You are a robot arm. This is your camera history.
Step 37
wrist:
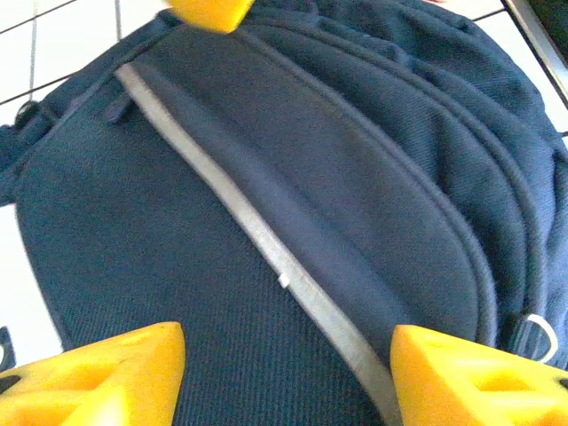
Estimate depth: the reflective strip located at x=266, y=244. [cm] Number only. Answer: 13.5
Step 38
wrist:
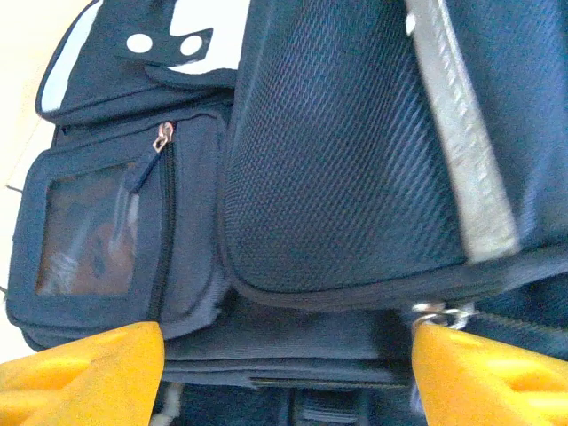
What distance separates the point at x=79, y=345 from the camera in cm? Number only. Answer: 7.6
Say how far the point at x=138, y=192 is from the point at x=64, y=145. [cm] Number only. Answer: 8.5
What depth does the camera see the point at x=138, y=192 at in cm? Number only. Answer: 19.9
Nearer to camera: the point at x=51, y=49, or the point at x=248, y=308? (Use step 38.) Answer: point at x=248, y=308
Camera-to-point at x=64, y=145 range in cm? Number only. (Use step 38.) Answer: 23.8
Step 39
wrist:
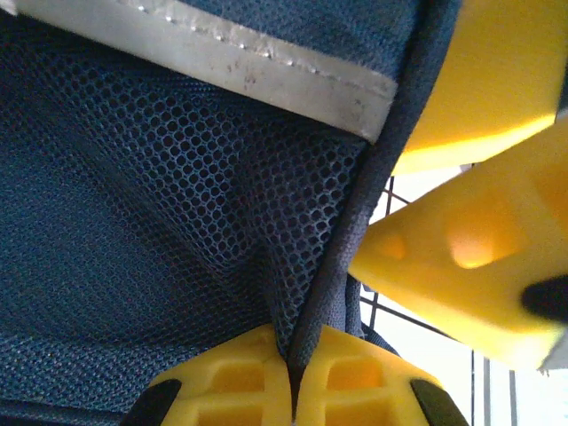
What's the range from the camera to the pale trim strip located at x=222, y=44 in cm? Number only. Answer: 6.0
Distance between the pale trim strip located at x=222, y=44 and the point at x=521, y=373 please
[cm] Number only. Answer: 35.8
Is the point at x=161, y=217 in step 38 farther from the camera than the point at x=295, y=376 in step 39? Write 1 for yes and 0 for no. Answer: 1
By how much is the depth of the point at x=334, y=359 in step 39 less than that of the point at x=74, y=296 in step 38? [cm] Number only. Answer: 12.9
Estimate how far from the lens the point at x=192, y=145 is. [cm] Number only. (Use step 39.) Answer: 7.6
